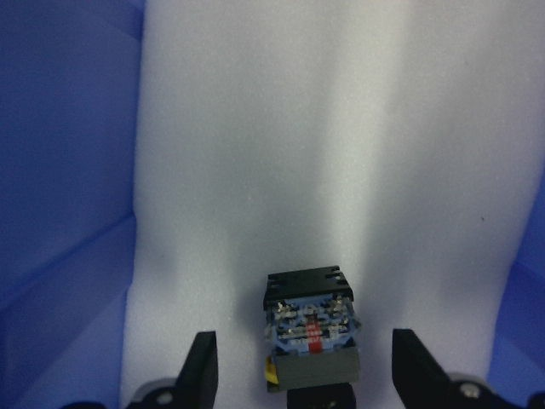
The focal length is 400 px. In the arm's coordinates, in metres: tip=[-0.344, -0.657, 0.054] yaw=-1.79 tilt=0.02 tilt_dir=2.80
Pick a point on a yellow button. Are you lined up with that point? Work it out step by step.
Yellow button: pixel (271, 371)
Where the gripper would land: (303, 347)
Offset right in the picture ≈ -0.013 m
Offset up in the picture ≈ -0.010 m
Picture right, in the arm's axes = (cos(yaw), sin(yaw)) = (cos(-1.79), sin(-1.79)) = (-0.217, -0.976)
Picture up, in the arm's axes = (-sin(yaw), cos(yaw)) = (0.976, -0.217)
Move = offset right × picture right + offset up × picture up = -0.013 × (-0.217, -0.976) + (-0.010) × (0.976, -0.217) = (-0.007, 0.015) m
Goal = tip + move = (-0.344, -0.657) + (-0.007, 0.015) = (-0.351, -0.642) m
Length of the move = √((-0.007)² + 0.015²) = 0.017 m
Lined up (within 0.02 m)? 0.017 < 0.02, so yes
